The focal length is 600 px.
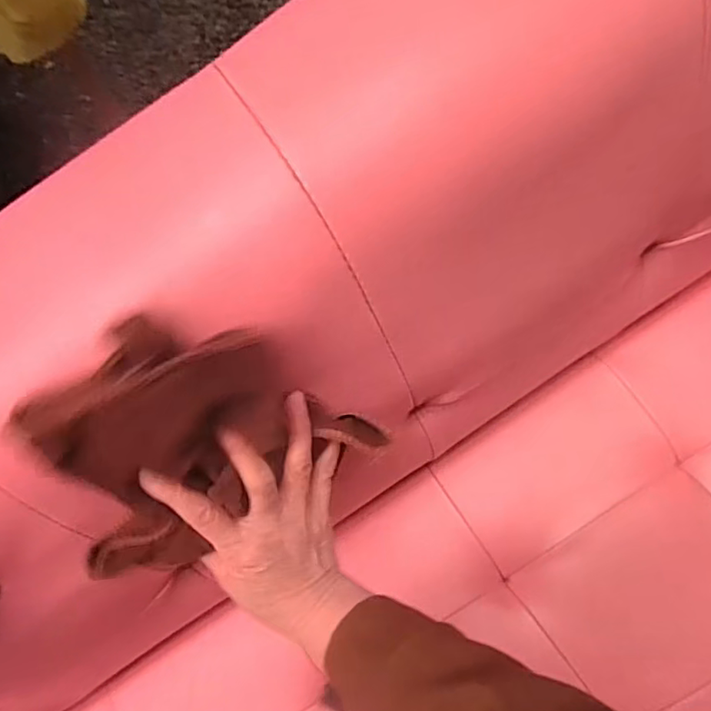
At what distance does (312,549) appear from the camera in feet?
1.248

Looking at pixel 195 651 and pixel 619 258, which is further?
pixel 195 651

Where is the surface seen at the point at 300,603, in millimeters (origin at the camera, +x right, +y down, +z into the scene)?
(-36, 163, 368)

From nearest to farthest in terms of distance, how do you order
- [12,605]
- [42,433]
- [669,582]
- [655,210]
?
1. [42,433]
2. [12,605]
3. [655,210]
4. [669,582]

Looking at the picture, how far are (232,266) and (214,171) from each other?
0.048m

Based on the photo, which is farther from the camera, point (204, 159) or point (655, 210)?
point (655, 210)

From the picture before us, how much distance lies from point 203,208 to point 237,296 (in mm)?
48

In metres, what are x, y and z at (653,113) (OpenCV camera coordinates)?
(0.166, -0.131, 0.366)

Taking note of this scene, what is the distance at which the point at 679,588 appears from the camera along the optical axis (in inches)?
23.60

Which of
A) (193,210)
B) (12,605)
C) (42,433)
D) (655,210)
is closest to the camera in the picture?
(42,433)

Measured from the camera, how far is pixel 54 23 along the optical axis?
76.8 cm

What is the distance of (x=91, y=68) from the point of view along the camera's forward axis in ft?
3.847

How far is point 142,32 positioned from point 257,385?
1112 mm

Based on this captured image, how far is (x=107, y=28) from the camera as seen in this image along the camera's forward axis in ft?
3.966

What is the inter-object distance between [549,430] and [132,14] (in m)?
1.122

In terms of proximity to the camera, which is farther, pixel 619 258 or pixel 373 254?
pixel 619 258

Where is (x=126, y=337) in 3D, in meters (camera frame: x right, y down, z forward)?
(-0.109, -0.006, 0.279)

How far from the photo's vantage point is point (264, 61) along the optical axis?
0.325 m

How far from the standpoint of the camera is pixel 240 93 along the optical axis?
32.0cm

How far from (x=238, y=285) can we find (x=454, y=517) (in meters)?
0.422

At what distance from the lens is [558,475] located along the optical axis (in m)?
0.636

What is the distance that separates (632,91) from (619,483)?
408mm

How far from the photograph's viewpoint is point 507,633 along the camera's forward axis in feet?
1.988
